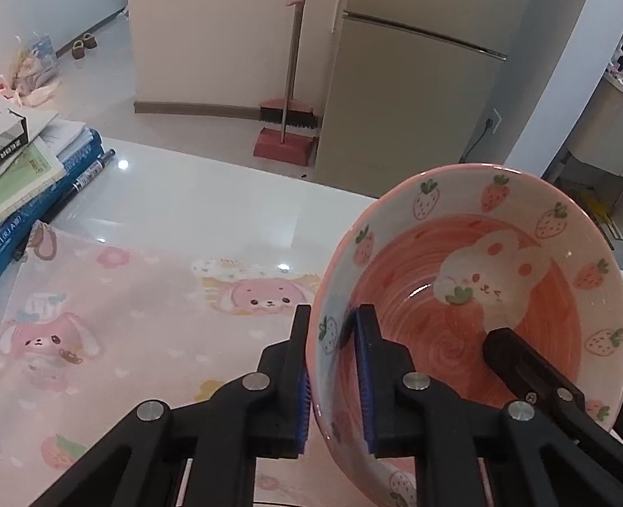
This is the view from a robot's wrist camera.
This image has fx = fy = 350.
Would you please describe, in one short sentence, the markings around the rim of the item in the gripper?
The rim is decorated with small strawberries with green leaves.

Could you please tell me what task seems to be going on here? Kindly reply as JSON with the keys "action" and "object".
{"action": "gripping and holding up", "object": "bowl"}

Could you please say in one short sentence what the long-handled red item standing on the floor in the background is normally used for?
It is normally used for sweeping up dirt from the floor.

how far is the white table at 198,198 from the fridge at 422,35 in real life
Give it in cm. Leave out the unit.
85.8

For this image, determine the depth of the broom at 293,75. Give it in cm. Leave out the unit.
114.5

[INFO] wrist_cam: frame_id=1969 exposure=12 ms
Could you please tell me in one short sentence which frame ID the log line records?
The log line records frame ID 1969.

